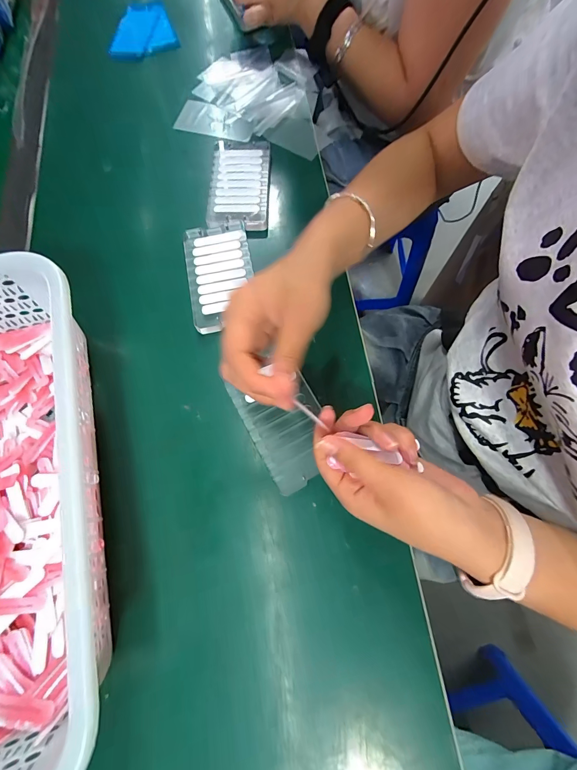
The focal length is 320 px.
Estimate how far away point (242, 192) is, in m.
0.374
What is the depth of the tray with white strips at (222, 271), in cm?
33.9
